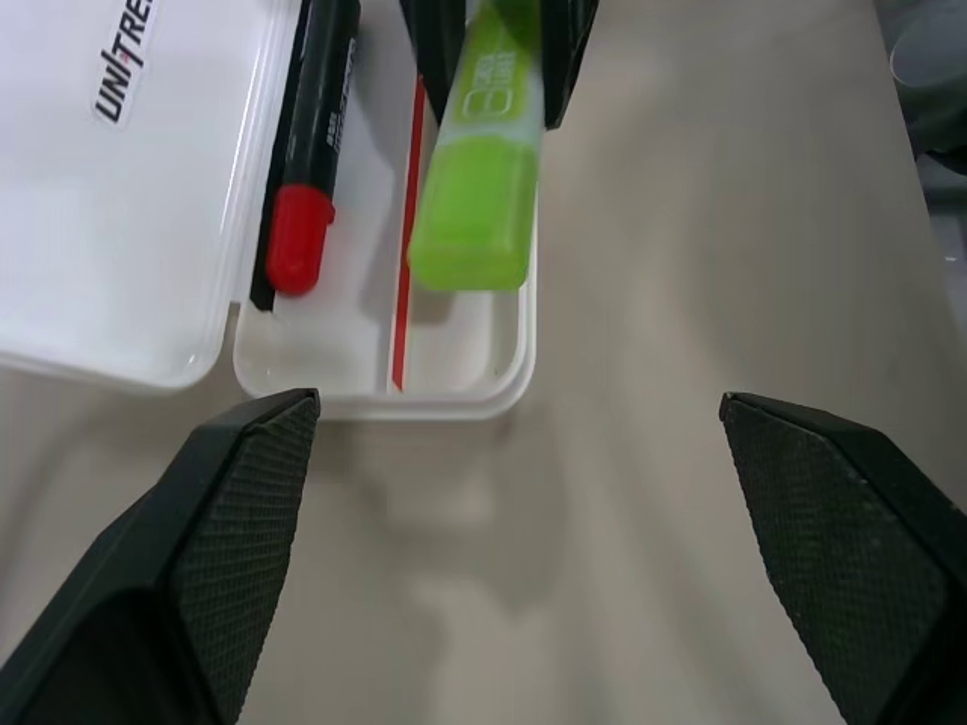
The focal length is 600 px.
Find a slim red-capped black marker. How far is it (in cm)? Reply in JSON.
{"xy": [304, 212], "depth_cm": 16.1}
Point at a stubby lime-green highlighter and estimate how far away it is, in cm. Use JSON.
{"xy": [475, 219], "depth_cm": 10.3}
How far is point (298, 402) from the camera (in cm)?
9.6
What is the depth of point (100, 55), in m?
0.141
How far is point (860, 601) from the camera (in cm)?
6.7
